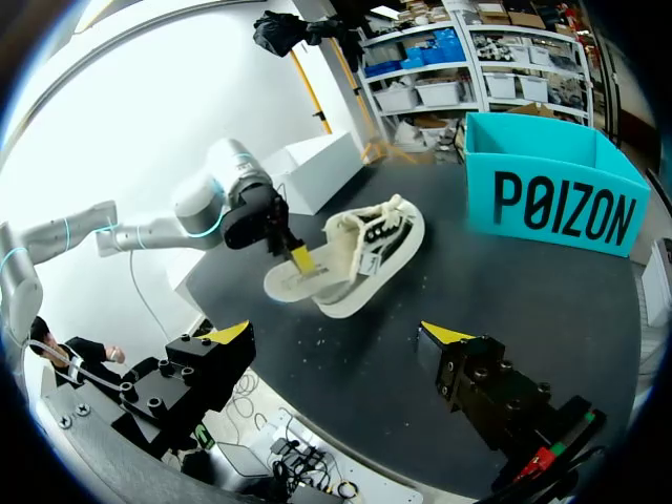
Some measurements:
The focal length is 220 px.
Camera-to-point (x=255, y=151) range?
1.613 m
For my depth test, please say which of point (x=471, y=203) and point (x=177, y=163) is the farther object.
point (x=177, y=163)
Can you tell how far point (x=487, y=190) is from the camera?
0.281 m
Can you tell how far point (x=313, y=143) is from the camera?
0.790 m
Quick one: depth of point (x=431, y=148)?
2.103 m
How far from the camera would you say point (x=508, y=214) is?
0.282 m
